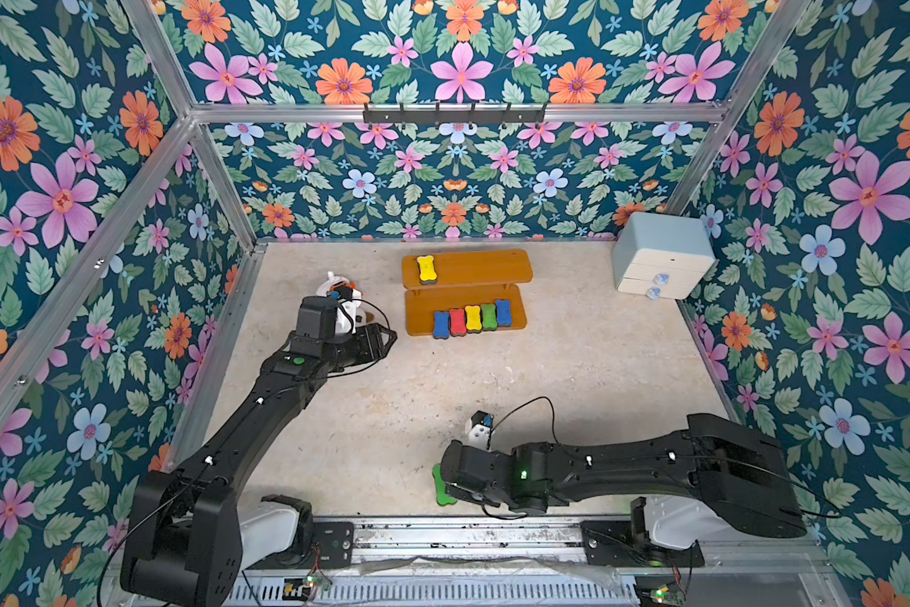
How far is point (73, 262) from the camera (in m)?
0.668
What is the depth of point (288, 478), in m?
0.832
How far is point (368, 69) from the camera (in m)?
0.896
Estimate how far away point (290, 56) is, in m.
0.873
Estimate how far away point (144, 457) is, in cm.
84.0
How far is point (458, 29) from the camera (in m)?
0.833
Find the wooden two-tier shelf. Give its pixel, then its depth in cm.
(481, 293), 109.1 cm
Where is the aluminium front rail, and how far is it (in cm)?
(393, 556), 74.7 cm
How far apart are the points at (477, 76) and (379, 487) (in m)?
0.853
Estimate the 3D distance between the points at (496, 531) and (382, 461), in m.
0.249
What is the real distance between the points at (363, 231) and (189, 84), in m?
0.543
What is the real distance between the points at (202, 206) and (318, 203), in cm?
28.3
